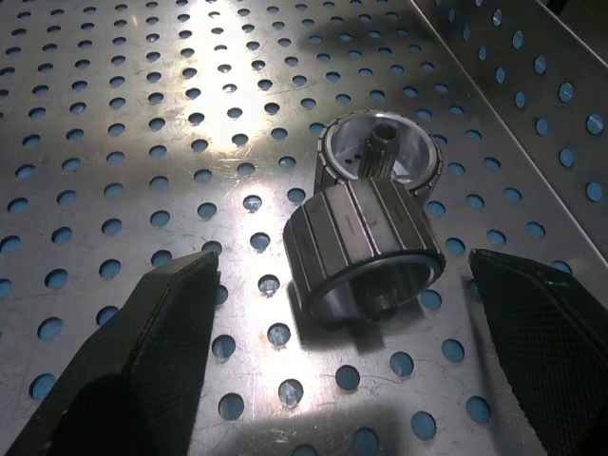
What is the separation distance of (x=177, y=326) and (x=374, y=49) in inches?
6.60

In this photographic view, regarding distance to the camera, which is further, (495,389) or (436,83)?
(436,83)

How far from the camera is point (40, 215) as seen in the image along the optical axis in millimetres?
125

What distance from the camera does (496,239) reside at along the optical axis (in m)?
0.125

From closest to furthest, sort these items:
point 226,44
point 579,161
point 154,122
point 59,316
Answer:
point 59,316
point 579,161
point 154,122
point 226,44

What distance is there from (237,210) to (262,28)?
0.116m

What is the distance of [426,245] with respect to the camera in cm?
8.9

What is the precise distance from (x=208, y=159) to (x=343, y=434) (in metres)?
0.103

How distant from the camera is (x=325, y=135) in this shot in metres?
0.115

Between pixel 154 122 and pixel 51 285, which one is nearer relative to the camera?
pixel 51 285

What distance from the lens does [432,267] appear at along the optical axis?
92mm

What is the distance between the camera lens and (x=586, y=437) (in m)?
0.061

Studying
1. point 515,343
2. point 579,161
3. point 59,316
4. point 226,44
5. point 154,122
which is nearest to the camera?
point 515,343

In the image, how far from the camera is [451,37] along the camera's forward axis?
0.598ft

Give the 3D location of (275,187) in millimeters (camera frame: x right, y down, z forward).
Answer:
(-9, -16, 134)

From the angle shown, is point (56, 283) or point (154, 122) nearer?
point (56, 283)

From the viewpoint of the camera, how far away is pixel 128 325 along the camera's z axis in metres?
0.066

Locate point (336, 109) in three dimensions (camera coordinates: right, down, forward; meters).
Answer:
(0.015, -0.053, 0.160)

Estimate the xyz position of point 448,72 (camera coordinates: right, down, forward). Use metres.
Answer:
(0.070, -0.076, 0.176)

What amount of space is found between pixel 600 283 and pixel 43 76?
237mm

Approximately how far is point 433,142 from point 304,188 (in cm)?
4.6

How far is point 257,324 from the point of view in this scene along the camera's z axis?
0.105 metres

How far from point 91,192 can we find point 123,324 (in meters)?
0.083
